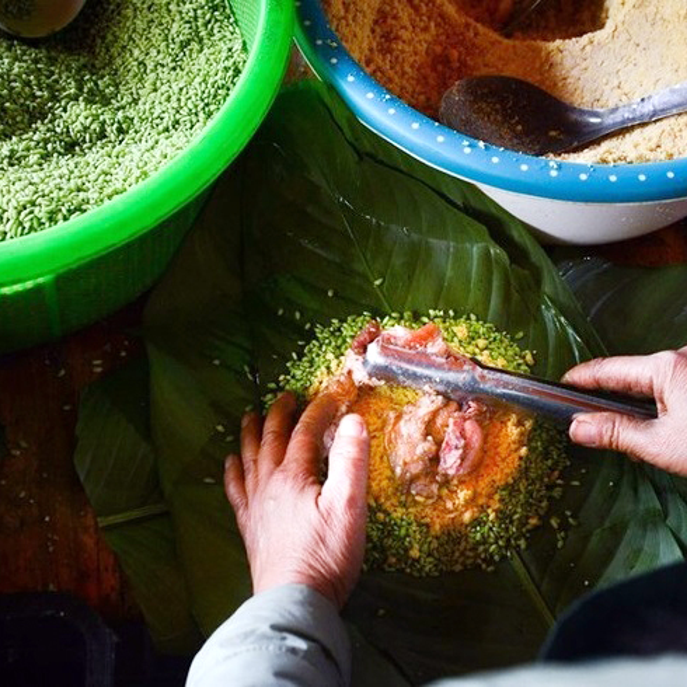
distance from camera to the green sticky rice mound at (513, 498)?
Roughly 47.6 inches.
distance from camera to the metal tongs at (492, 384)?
Roughly 46.6 inches.
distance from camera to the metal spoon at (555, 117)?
Roughly 52.0 inches.
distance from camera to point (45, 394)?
Roughly 50.4 inches.
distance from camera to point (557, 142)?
Roughly 51.6 inches.
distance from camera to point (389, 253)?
Roughly 50.7 inches.
